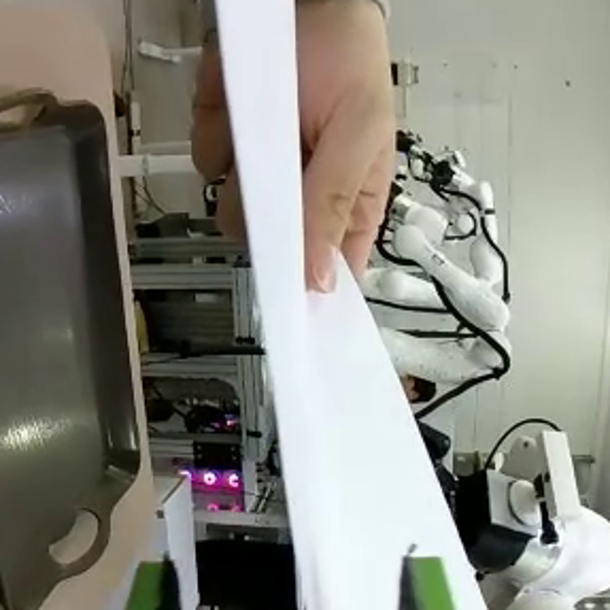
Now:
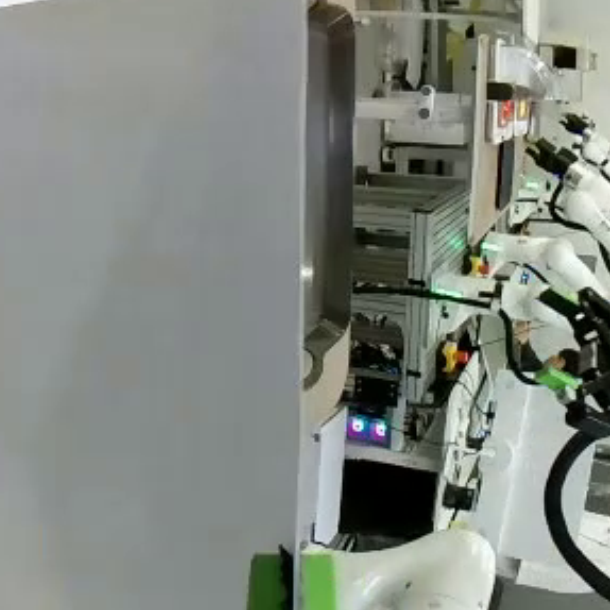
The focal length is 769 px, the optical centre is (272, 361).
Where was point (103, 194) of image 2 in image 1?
out of view
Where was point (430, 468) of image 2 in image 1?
[282, 525]
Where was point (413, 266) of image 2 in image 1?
[239, 323]
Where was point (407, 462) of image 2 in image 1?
[259, 521]
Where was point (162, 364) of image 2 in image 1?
out of view
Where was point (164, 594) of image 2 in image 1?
out of view
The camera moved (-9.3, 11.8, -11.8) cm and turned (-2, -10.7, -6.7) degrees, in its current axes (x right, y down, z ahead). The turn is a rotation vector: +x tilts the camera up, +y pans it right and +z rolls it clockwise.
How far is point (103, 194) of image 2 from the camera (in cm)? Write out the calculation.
In image 1: out of view, so can't triangulate
Depth by eye ≈ 18.2 cm
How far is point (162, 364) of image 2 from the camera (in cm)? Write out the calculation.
In image 1: out of view, so can't triangulate
Depth by eye ≈ 18.5 cm
